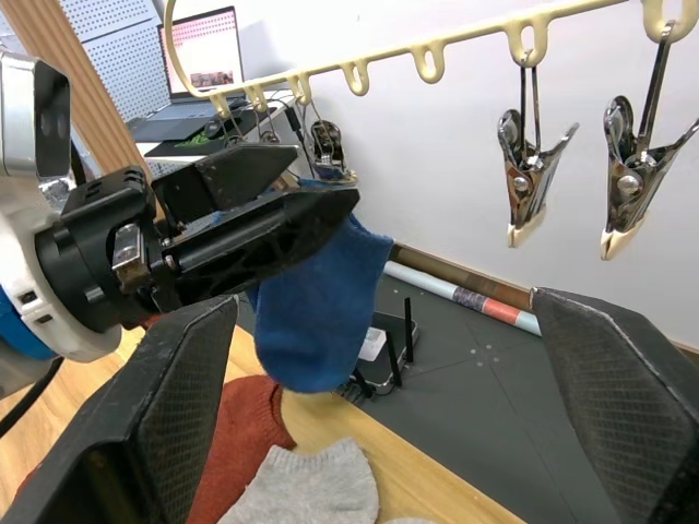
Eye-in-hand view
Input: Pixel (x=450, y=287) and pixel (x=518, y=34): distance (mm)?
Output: approx. 1167 mm
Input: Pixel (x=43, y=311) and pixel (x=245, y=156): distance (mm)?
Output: approx. 119 mm
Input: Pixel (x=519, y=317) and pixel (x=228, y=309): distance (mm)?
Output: approx. 1128 mm
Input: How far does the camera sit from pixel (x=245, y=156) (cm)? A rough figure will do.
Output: approx. 22 cm
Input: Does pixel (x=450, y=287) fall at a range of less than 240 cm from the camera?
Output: yes
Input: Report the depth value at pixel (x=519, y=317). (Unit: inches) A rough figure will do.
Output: approx. 44 in
